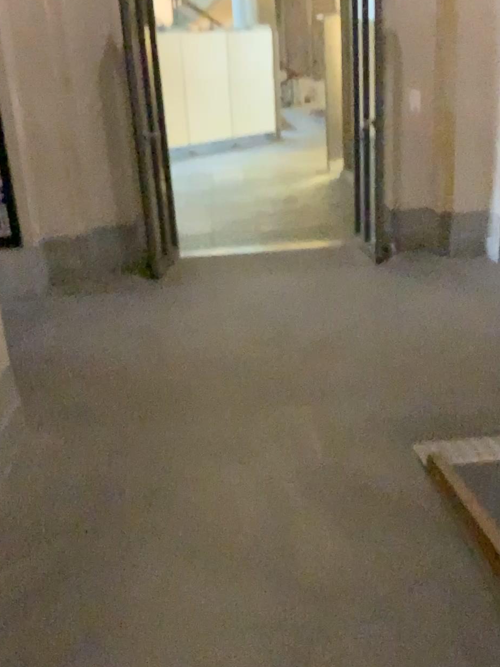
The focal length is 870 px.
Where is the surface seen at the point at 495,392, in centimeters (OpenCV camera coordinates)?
(118, 28, 409)

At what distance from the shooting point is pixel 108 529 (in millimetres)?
3118

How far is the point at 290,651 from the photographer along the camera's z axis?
2381mm

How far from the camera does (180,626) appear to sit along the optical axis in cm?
252

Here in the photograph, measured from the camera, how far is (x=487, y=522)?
8.88ft

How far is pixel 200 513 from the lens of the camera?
3193mm

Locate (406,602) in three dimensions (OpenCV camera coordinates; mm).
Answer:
(472, 810, 2556)

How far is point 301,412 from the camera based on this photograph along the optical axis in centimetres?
405

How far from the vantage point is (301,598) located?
262 cm

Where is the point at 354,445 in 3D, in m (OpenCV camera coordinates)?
(0.45, 0.48, 3.68)

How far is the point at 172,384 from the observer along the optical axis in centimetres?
452

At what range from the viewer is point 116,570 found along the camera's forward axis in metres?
2.85
